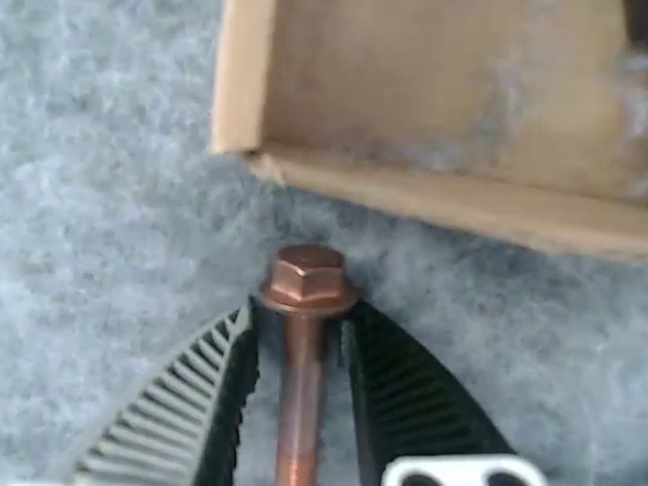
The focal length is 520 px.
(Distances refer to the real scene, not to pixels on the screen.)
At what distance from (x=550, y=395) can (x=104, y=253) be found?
101 millimetres

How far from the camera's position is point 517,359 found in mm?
115

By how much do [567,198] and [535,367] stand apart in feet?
0.127

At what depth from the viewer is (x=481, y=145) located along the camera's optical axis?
0.347ft

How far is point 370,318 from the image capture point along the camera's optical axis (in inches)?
4.33

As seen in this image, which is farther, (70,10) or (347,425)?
(347,425)

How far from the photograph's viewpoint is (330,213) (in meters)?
0.105

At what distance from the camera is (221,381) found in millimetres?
93

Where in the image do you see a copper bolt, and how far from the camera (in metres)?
(300, 417), 0.110 metres

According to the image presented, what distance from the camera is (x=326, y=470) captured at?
118mm

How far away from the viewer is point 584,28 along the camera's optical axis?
10.2 cm

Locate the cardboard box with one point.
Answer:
[466,203]

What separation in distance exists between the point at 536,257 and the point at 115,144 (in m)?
0.087

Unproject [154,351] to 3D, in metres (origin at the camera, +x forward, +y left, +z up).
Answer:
(0.108, 0.035, -0.023)

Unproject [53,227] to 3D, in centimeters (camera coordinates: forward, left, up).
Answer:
(10.1, 5.3, 0.3)

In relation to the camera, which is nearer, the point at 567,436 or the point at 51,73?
the point at 51,73

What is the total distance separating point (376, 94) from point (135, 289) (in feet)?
0.202

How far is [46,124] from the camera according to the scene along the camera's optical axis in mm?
97
